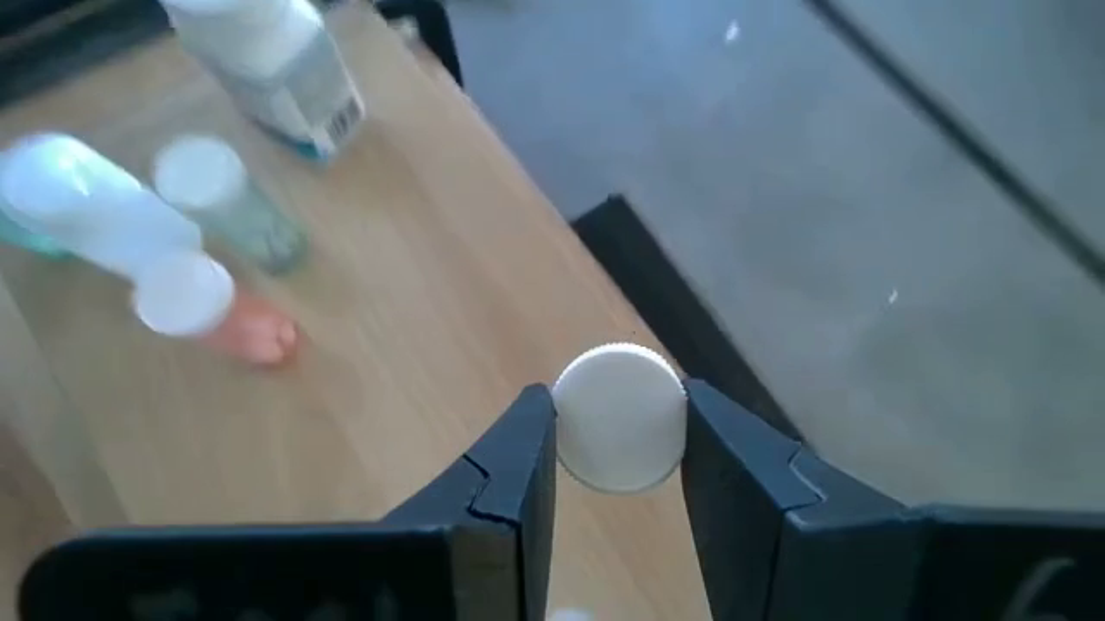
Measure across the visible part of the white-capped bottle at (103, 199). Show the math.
True size: about 3.5 cm
Edges: (76, 255), (119, 168)
Size in the image = sqrt((119 - 76)^2 + (255 - 168)^2) = 97 px
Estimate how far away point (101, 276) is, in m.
0.233
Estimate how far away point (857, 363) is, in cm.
128.7
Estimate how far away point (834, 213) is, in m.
1.405
